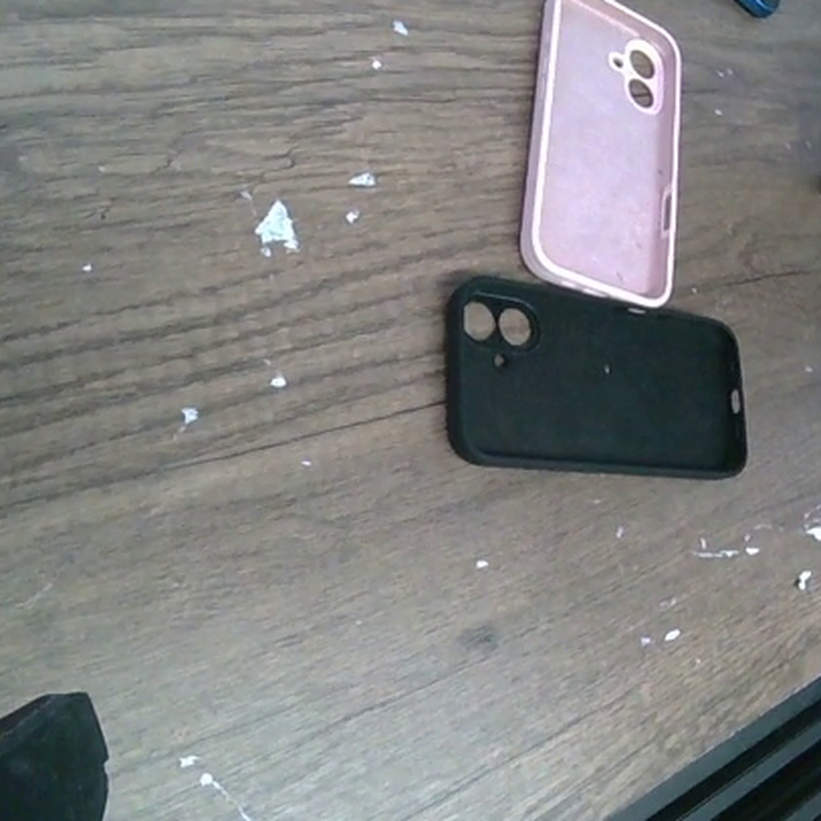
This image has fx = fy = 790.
How far is the pink phone case at (606, 118) from the end of the gripper fingers? Roughly is fine. Reply in plain English.
Around 344 mm to the pink phone case at (606, 118).
